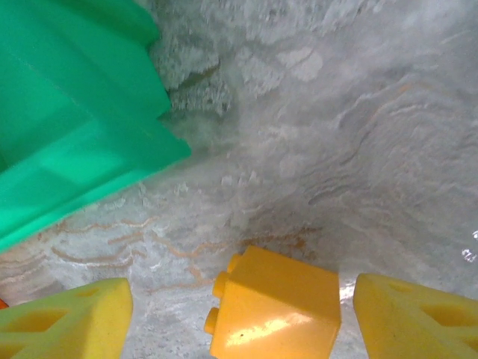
(1) To get the tool pointing straight at the green bin at 66,112, which way do I go and by how much? Report lengths in inches. Count right and up as positive.
Solution: [-3.3, 1.7]
(2) Starting from the current fingertip position, how should the arm move in the gripper frame to reach the lone brick at 272,307? Report lengths in inches. Count right and up and forward as positive.
Solution: [0.4, -0.2, -0.1]
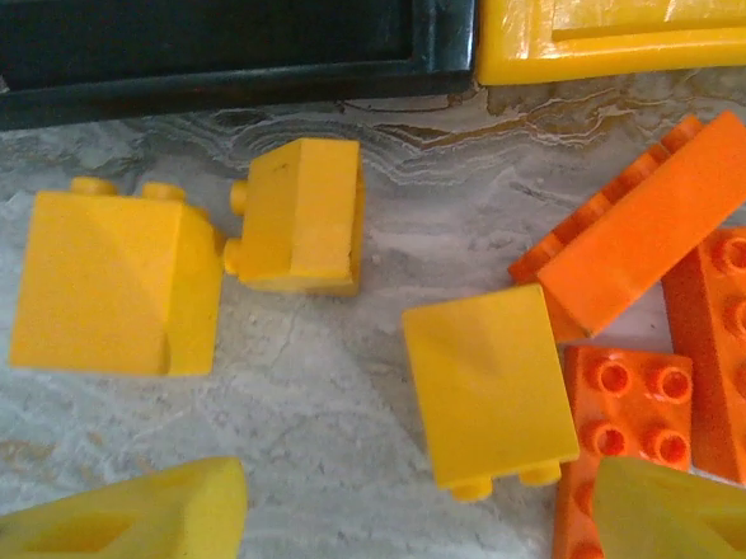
(3) To get the tool pointing straight at the long orange brick at 653,214, which way do I go and by how much? Report lengths in inches. Use signs: + is right and up.
Solution: [2.1, 1.6]
(4) Starting from the current fingertip position, how should the arm move in the gripper frame to reach the mid yellow brick at 491,388? Report lengths in inches. Use signs: + is right and up and forward.
Solution: [0.6, 0.3, 0.8]
